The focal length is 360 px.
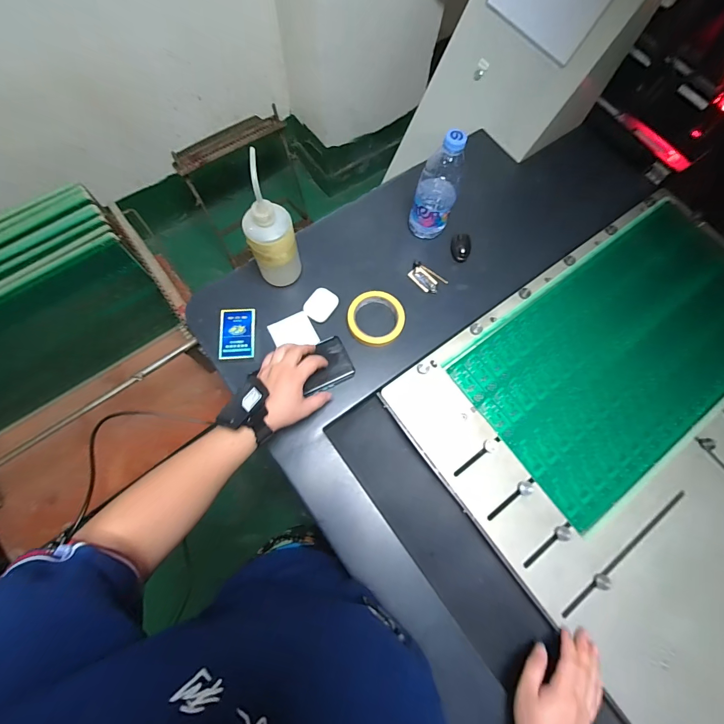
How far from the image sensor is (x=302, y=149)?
1.657 m

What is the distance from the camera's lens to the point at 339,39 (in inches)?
44.98

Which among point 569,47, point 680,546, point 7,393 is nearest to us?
point 680,546

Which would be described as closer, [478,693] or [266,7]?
[478,693]

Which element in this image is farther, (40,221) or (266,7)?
(266,7)

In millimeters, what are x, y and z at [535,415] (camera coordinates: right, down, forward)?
(286, 89, 589)

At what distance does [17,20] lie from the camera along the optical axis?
80.8 centimetres

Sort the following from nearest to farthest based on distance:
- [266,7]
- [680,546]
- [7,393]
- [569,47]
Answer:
[680,546] → [569,47] → [7,393] → [266,7]

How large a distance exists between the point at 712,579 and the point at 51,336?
1308mm

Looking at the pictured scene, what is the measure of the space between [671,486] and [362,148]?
1.658m

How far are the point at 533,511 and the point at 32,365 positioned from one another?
1102mm

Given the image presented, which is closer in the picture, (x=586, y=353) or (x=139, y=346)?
(x=586, y=353)

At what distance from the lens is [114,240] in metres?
0.673

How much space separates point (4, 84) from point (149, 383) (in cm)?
78.6

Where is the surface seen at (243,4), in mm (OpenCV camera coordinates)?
(-383, -1159, 1157)

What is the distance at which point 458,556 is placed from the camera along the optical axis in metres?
0.543

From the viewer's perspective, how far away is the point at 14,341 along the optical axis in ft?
2.477

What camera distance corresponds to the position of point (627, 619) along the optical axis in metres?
0.504

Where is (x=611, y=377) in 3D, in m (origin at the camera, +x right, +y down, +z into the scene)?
(0.430, 0.026, 0.614)

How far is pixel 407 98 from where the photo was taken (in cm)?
148.3

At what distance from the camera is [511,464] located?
1.836 feet

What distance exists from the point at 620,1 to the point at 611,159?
11.87 inches

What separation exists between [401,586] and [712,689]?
435 millimetres
